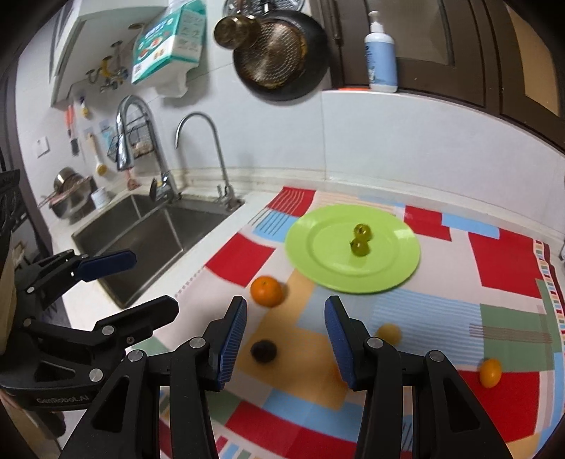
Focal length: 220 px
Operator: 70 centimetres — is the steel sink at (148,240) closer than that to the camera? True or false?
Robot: true
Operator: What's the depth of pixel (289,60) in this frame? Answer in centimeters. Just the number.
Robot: 30.2
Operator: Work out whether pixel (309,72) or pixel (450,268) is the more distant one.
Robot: pixel (309,72)
